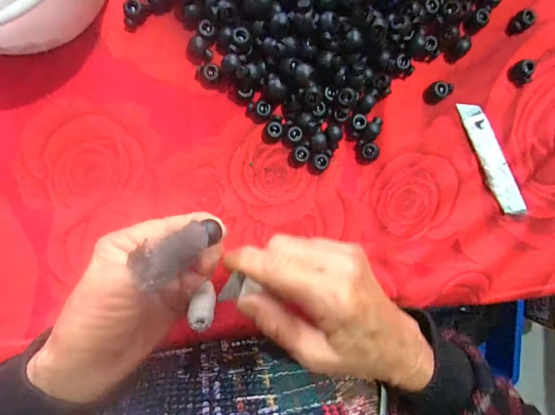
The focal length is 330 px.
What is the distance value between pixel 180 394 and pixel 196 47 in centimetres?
24.4

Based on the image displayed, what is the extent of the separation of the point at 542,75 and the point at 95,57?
365mm

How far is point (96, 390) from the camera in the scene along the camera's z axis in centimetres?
19.5

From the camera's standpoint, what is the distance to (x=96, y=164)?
257 mm

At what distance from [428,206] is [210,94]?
201mm

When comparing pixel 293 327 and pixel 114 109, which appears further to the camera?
pixel 114 109

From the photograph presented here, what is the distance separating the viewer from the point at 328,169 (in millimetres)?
273

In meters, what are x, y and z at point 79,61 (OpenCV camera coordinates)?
(-0.152, -0.112, 0.249)

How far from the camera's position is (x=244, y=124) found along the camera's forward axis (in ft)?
0.87

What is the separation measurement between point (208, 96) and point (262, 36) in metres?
0.06

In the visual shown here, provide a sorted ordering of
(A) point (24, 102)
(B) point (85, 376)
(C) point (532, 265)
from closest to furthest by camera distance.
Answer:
(B) point (85, 376)
(A) point (24, 102)
(C) point (532, 265)

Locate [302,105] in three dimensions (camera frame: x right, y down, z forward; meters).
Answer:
(0.019, -0.080, 0.252)

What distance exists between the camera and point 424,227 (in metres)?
0.28

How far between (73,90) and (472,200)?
0.33 meters

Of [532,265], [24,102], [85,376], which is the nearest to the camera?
[85,376]

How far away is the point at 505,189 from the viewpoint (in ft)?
0.90

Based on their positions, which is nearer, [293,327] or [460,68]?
[293,327]

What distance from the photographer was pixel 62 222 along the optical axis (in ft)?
0.84

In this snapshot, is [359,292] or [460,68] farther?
[460,68]

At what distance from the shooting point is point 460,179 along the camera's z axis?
27.5 cm

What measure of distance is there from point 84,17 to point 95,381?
0.798 ft

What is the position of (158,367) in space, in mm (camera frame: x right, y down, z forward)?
(-82, 110, 227)

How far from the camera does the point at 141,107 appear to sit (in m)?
0.26
